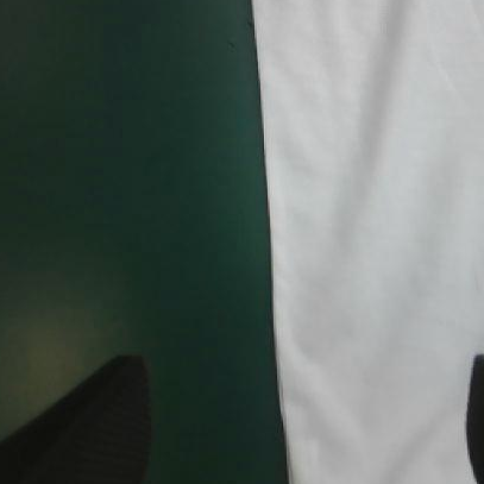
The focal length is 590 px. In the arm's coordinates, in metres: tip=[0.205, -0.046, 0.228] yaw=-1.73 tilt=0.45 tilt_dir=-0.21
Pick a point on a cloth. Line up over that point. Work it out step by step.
Cloth: pixel (481, 151)
Where the gripper would land: (305, 336)
Offset right in the picture ≈ 0.086 m
Offset up in the picture ≈ 0.085 m
Picture right, in the arm's axes = (cos(yaw), sin(yaw)) = (cos(-1.73), sin(-1.73)) = (-0.159, -0.987)
Picture up, in the arm's axes = (-sin(yaw), cos(yaw)) = (0.987, -0.159)
Move = offset right × picture right + offset up × picture up = 0.086 × (-0.159, -0.987) + 0.085 × (0.987, -0.159) = (0.070, -0.098) m
Goal = tip + move = (0.205, -0.046) + (0.070, -0.098) = (0.275, -0.144) m
Length of the move = √(0.070² + (-0.098)²) = 0.120 m
Lined up before moving (within 0.02 m)? 0.120 ≥ 0.02, so no
